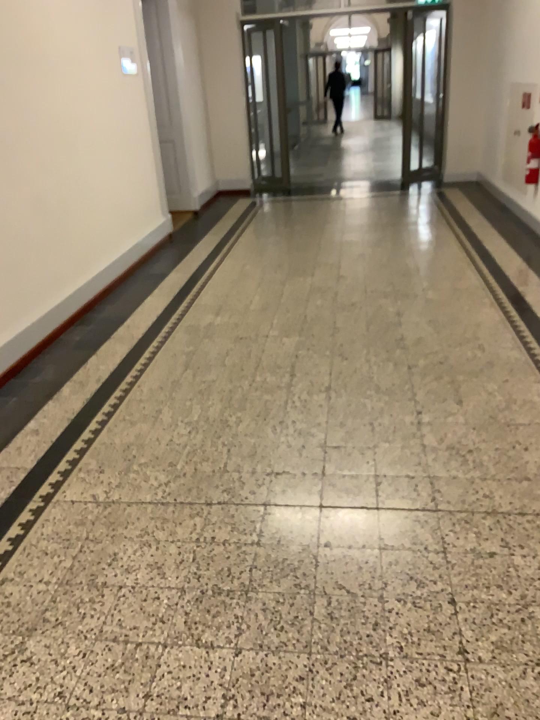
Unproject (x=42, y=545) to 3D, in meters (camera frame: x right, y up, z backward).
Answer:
(-0.79, -0.65, -2.07)

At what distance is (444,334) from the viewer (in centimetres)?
352

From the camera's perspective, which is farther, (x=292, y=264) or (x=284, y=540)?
(x=292, y=264)

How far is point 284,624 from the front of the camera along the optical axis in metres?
1.71

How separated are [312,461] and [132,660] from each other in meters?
1.04

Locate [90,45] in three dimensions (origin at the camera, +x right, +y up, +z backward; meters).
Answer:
(-1.35, 2.33, -4.48)

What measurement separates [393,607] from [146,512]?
0.95 metres

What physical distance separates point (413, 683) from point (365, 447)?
108 cm

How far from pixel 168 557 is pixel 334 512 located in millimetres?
593

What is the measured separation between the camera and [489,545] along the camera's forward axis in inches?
75.9

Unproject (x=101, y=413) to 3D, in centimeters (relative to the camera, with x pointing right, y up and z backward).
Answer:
(-82, -27, -291)

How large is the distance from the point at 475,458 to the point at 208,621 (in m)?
1.23

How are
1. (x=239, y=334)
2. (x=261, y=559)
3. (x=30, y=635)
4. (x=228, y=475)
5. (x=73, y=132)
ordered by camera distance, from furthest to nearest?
(x=73, y=132)
(x=239, y=334)
(x=228, y=475)
(x=261, y=559)
(x=30, y=635)

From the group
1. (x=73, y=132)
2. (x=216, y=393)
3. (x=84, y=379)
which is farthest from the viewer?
(x=73, y=132)

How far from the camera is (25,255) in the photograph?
138 inches

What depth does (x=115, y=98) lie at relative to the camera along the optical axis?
4922 millimetres

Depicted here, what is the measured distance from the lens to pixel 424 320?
147 inches

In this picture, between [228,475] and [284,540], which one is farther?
[228,475]

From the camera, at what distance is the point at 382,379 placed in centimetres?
305

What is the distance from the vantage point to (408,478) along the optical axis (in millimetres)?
2285

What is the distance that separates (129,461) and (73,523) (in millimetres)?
402

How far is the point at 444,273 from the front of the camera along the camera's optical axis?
14.9 ft

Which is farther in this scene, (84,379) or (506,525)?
(84,379)
